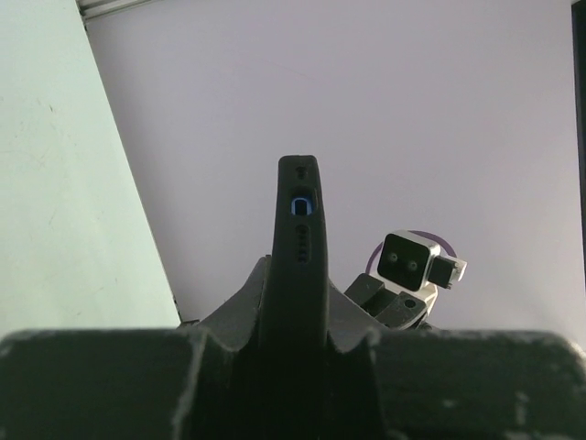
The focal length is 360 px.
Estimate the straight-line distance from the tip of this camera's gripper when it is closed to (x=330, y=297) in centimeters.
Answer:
5.3

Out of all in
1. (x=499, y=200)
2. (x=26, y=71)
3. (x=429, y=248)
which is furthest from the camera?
(x=499, y=200)

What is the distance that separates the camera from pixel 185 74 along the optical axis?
0.76 metres

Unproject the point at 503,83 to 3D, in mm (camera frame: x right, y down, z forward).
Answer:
(430, -289, 736)

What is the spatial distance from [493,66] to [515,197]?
0.933 feet

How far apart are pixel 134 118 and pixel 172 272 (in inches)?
14.32

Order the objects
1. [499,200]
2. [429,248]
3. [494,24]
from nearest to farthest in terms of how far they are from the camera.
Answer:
[429,248] → [494,24] → [499,200]

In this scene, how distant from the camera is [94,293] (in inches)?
21.66

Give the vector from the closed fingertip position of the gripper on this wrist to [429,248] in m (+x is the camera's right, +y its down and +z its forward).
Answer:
(0.110, 0.003, 0.138)

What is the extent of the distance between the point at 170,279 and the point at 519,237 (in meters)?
0.82

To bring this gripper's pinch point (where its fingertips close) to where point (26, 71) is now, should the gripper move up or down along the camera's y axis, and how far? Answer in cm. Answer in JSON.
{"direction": "up", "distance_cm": 23.5}

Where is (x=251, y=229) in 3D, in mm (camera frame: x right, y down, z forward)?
(-104, 16, 833)

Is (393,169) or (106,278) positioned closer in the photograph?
(106,278)

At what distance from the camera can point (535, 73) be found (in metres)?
0.73

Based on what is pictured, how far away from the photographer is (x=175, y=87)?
0.77 meters

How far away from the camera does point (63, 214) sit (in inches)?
20.57

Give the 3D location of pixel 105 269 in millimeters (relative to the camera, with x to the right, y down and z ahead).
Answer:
(-316, 76, 590)

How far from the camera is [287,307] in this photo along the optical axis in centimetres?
7.8

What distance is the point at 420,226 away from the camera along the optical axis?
81.4cm

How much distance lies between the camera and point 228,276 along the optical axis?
33.96 inches

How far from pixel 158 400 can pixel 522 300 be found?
1.00 m

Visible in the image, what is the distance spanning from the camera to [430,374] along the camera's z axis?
0.03 meters

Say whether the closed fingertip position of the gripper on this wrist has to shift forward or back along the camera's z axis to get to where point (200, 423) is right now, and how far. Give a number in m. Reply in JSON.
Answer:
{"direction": "back", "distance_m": 0.104}

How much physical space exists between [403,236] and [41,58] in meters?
0.60

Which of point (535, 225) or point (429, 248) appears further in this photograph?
point (535, 225)

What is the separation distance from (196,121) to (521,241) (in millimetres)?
781
